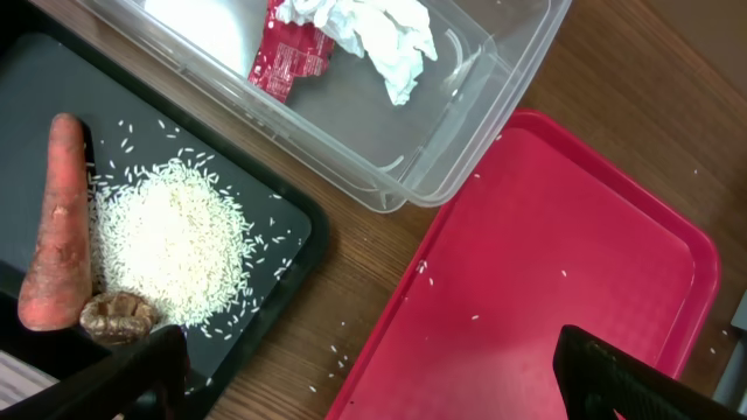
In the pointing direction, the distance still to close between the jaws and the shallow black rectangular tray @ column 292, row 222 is 0.20 meters.
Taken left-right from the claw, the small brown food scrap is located 0.17 meters left.
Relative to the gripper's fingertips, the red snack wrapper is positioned 0.06 meters left, 0.05 meters up and 0.24 meters forward.
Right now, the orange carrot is 0.26 meters from the gripper tips.
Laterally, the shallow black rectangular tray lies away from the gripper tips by 0.07 meters left.
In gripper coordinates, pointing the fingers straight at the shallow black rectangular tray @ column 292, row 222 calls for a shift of 0.07 meters left and 0.07 meters down.
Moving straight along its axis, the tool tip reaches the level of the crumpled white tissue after 0.25 meters.
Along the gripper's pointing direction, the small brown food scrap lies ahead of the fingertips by 0.13 meters.
